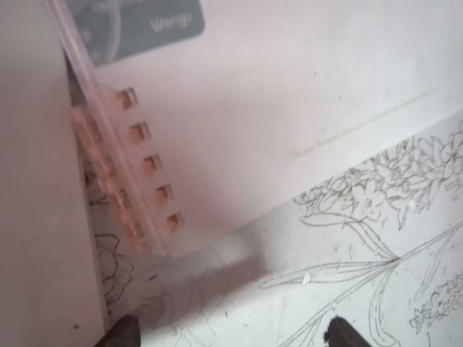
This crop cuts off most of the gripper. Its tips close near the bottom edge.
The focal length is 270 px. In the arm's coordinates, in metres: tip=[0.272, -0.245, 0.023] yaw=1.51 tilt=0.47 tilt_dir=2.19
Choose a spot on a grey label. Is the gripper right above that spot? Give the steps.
Grey label: pixel (138, 2)
Spot straight below the gripper: (223, 311)
Offset right in the picture ≈ -0.026 m
Offset up in the picture ≈ 0.100 m
Picture right, in the arm's axes = (cos(yaw), sin(yaw)) = (cos(1.51), sin(1.51)) = (0.061, 0.998)
Picture up, in the arm's axes = (-sin(yaw), cos(yaw)) = (-0.998, 0.061)
Move = offset right * picture right + offset up * picture up = -0.026 * (0.061, 0.998) + 0.100 * (-0.998, 0.061) = (-0.101, -0.020) m
Goal = tip + move = (0.272, -0.245) + (-0.101, -0.020) = (0.171, -0.265) m
Distance to move = sqrt((-0.101)^2 + (-0.020)^2) = 0.103 m
Lined up (within 0.02 m)? 0.103 >= 0.02, so no
